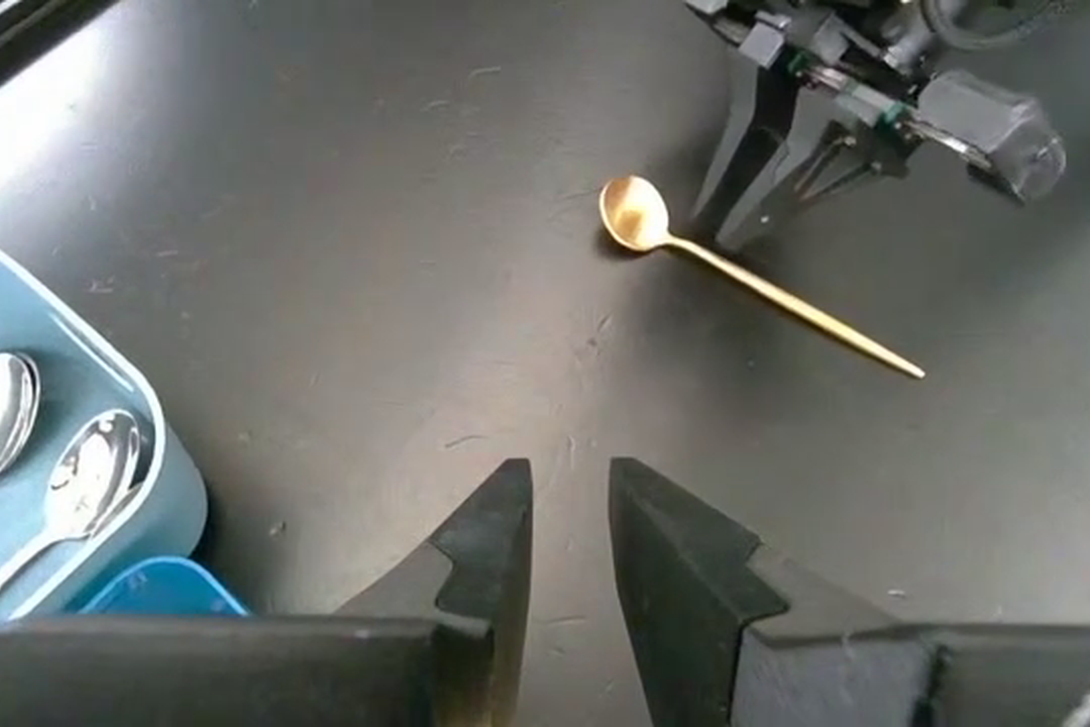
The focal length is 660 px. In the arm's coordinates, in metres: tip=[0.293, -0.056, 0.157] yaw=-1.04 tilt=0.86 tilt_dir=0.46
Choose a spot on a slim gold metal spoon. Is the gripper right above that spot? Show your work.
Slim gold metal spoon: at (741, 277)
Spot straight below the gripper: (501, 625)
Error right in the picture ≈ 0.121 m
Error up in the picture ≈ 0.164 m
Picture right, in the arm's axes = (cos(yaw), sin(yaw)) = (cos(-1.04), sin(-1.04)) = (0.506, -0.862)
Picture up, in the arm's axes = (-sin(yaw), cos(yaw)) = (0.862, 0.506)
Move = error right * picture right + error up * picture up = 0.121 * (0.506, -0.862) + 0.164 * (0.862, 0.506) = (0.203, -0.021) m
New position = tip + move = (0.293, -0.056) + (0.203, -0.021) = (0.496, -0.077) m
Distance to move = sqrt(0.203^2 + (-0.021)^2) = 0.204 m
Lined up (within 0.02 m)? 0.204 >= 0.02, so no
